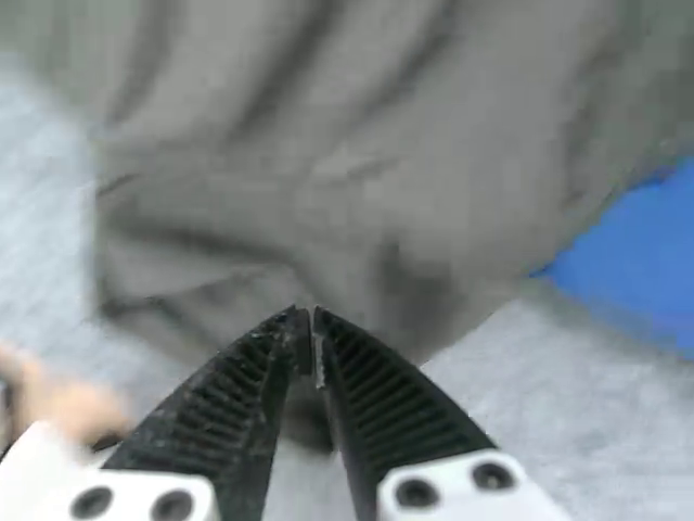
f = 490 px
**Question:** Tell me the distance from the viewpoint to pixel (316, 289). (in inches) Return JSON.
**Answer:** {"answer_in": 6.8}

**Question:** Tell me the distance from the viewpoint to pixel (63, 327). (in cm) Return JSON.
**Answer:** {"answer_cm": 17.2}

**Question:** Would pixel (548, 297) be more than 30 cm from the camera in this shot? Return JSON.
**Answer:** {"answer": false}

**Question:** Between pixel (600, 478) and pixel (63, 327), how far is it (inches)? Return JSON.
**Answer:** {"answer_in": 9.1}

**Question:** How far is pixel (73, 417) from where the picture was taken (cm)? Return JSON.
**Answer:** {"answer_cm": 18.6}

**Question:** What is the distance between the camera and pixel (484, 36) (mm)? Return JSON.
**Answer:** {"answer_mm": 148}

